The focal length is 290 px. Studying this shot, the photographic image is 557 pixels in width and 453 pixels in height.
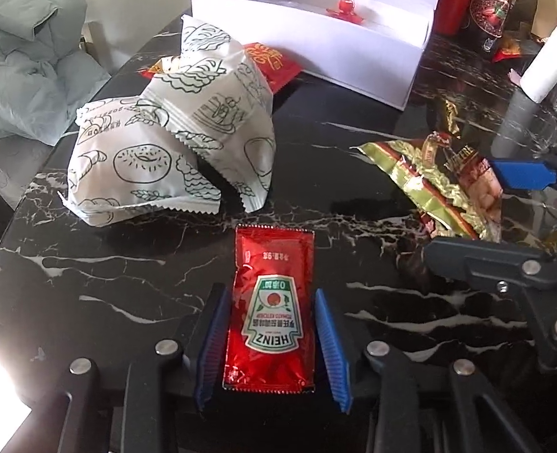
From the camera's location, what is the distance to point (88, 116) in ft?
0.424

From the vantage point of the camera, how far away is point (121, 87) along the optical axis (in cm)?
21.7

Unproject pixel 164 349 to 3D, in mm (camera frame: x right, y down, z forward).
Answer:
(-34, 37, 77)

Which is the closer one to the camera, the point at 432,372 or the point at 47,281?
the point at 432,372

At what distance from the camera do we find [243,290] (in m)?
0.125

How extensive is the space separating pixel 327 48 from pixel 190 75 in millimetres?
150

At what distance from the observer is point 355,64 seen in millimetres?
205

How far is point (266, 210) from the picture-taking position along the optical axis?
15.7 centimetres

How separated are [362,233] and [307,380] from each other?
81 mm

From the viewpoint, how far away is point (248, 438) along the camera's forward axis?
9.9cm

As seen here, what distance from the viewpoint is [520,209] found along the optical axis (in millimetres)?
172

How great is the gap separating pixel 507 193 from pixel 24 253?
0.344 meters

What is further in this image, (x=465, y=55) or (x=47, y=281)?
(x=465, y=55)

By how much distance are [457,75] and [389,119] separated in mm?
186

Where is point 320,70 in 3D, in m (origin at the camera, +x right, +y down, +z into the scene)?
(0.036, -0.134, 0.225)

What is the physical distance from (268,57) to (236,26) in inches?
2.41

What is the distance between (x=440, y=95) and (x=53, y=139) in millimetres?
683

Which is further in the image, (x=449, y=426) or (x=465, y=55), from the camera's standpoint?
(x=465, y=55)

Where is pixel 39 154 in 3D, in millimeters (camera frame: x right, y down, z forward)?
(-539, -155, 483)

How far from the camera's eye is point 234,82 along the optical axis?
11.5 cm

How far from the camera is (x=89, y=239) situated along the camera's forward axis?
0.457 feet

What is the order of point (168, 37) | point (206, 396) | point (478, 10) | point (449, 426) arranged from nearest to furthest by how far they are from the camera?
point (449, 426) < point (206, 396) < point (168, 37) < point (478, 10)

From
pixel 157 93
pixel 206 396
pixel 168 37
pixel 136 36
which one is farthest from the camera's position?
pixel 136 36
